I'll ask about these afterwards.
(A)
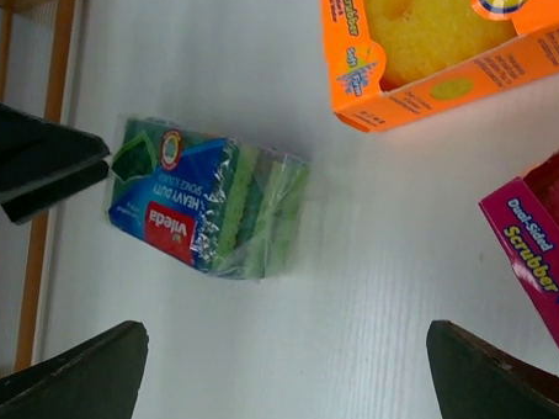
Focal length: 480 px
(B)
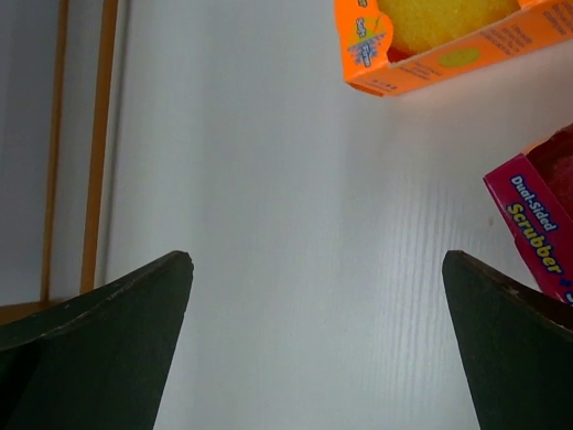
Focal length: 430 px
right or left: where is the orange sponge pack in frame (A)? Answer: right
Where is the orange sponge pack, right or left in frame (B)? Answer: right
